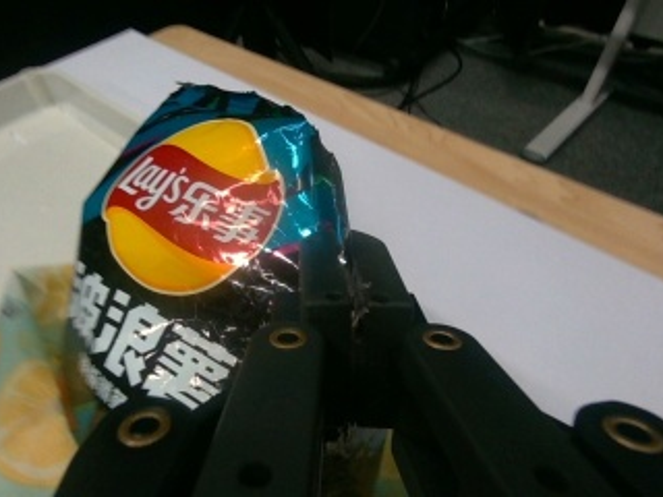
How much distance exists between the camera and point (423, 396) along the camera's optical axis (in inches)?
2.61

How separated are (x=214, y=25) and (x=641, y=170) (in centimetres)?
140.2

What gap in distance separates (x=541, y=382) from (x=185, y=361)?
0.704 feet

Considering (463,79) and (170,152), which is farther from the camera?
(463,79)

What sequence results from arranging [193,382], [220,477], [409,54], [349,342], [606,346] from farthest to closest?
[409,54], [606,346], [193,382], [349,342], [220,477]

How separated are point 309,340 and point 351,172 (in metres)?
0.32

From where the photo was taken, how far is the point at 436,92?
1.62 metres

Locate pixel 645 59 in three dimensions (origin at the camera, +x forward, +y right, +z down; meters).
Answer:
(1.707, 1.121, -0.681)

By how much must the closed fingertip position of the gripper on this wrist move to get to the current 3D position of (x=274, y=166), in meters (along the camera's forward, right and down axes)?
(0.024, -0.017, -0.031)

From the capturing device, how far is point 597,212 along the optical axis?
37.6 cm

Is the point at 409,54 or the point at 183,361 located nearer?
the point at 183,361

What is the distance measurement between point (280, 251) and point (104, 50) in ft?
1.84

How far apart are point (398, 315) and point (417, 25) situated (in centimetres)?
166.7

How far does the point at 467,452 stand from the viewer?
0.05m

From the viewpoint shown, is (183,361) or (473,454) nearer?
(473,454)

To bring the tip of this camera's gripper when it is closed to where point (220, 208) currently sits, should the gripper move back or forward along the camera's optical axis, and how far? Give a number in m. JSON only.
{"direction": "forward", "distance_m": 0.025}

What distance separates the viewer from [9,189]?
0.37 metres

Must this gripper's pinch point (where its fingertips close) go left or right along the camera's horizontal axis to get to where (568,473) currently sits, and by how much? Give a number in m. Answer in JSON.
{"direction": "right", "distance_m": 0.026}

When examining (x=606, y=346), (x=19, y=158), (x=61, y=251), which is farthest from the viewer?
(x=19, y=158)

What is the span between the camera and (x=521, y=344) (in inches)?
11.03

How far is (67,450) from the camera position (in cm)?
15.1

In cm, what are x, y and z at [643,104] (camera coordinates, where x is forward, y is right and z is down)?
(154.4, 100.8, -46.9)

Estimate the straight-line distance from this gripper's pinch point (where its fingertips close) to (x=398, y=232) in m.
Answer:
0.23

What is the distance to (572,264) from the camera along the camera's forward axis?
0.32m

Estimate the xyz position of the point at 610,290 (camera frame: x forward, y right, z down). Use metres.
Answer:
(0.305, 0.179, 0.027)

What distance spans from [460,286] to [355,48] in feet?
4.77

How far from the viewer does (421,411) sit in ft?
0.22
